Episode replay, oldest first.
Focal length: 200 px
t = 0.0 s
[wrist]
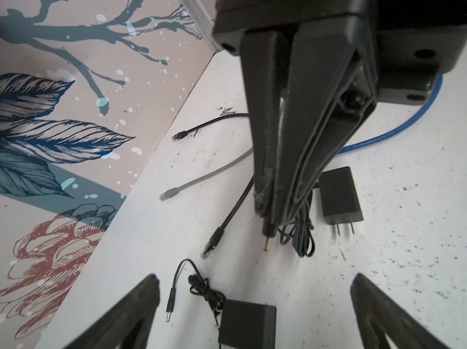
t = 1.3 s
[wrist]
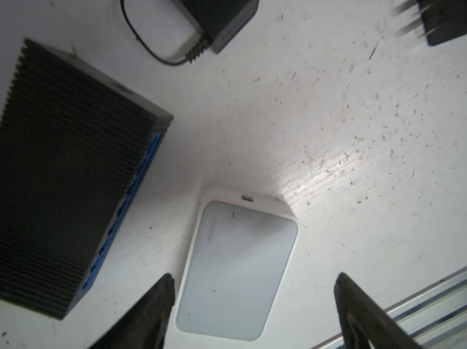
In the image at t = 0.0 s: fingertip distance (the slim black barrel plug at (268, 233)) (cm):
2.3
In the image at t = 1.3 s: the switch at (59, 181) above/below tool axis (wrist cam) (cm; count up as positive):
+3.4
